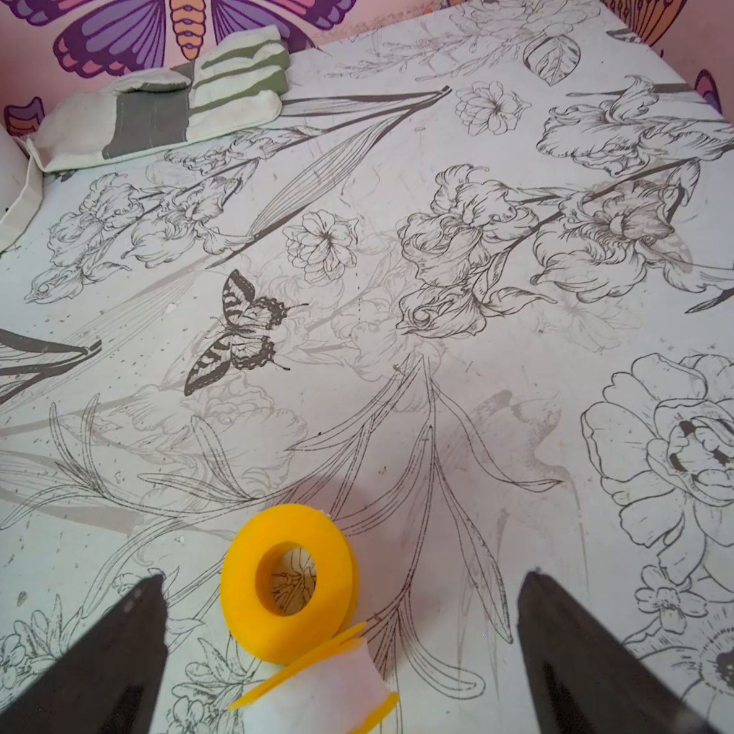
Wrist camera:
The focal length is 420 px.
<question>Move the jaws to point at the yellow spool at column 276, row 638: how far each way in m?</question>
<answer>left: 0.028 m, down: 0.081 m</answer>
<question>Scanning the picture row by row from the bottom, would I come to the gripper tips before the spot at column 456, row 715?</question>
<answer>no</answer>
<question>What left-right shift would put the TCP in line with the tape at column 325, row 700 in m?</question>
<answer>left: 0.006 m</answer>
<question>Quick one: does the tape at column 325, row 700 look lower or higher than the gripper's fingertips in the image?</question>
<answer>lower</answer>
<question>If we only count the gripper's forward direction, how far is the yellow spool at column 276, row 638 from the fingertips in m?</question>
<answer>0.043 m</answer>
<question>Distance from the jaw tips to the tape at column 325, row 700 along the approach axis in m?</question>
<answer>0.013 m</answer>
